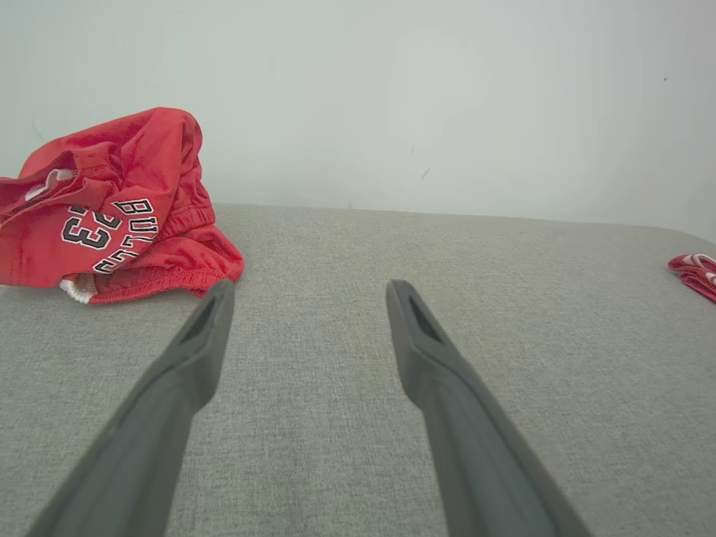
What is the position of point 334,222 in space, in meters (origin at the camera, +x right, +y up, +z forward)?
(-0.026, 0.046, 0.390)

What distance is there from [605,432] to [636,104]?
2.095 ft

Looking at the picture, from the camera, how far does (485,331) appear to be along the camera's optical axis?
28.2 centimetres

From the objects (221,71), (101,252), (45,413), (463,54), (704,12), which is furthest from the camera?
(704,12)

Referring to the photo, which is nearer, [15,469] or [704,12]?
[15,469]

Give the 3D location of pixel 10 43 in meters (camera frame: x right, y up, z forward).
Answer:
(-0.418, 0.274, 0.387)

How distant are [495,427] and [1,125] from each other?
2.131 ft

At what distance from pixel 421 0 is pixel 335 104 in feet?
0.55

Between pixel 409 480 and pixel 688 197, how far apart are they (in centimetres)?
92.0

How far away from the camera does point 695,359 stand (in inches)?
12.20

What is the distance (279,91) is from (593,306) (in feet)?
1.43

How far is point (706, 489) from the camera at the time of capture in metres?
0.22

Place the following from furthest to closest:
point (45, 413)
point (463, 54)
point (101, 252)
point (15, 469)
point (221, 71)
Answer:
point (463, 54) > point (221, 71) > point (101, 252) > point (45, 413) > point (15, 469)

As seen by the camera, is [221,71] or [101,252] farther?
[221,71]

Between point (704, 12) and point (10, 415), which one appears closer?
point (10, 415)

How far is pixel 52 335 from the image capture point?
204 mm

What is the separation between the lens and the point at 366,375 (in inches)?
8.99

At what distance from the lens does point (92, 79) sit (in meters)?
0.44

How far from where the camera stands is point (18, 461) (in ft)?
0.49

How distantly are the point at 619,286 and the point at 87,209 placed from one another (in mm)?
443

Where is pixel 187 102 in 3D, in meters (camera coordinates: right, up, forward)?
(-0.230, 0.224, 0.483)

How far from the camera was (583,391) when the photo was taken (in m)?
0.26

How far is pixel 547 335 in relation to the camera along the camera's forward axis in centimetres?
29.4
